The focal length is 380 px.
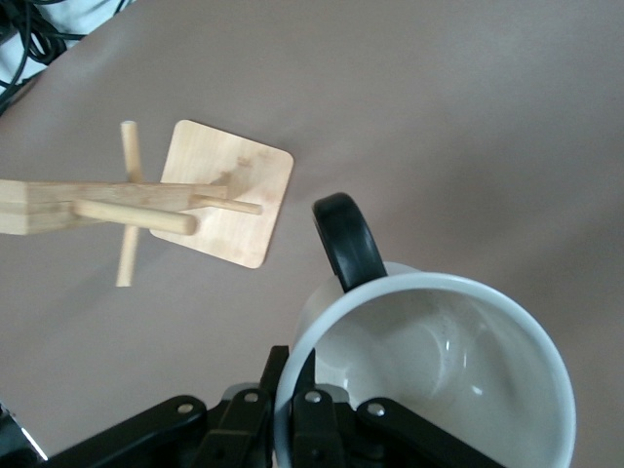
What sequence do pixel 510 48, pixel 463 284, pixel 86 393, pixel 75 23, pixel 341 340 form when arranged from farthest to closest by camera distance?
pixel 86 393, pixel 75 23, pixel 510 48, pixel 341 340, pixel 463 284

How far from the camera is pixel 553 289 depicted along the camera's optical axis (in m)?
0.500

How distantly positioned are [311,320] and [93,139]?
0.499 meters

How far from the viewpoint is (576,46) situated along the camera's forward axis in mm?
461

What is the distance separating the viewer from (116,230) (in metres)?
0.520

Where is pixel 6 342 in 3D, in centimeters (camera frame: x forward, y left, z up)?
(55.0, 45.3, -15.3)

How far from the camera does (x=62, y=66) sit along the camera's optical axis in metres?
0.494

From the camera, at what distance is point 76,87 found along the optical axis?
1.631 ft

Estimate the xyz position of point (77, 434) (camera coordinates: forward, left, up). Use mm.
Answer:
(563, 357, -295)

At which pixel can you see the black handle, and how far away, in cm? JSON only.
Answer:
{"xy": [350, 241], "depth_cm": 13.3}

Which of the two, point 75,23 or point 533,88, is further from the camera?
point 75,23

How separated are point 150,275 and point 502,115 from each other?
0.514 meters

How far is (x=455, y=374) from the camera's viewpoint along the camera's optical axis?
18.9cm

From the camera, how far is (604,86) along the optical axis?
0.465m

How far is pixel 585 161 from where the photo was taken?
0.477m

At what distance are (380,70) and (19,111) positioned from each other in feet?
1.586

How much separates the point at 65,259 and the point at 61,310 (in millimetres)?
75

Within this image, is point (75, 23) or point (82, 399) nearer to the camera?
point (75, 23)
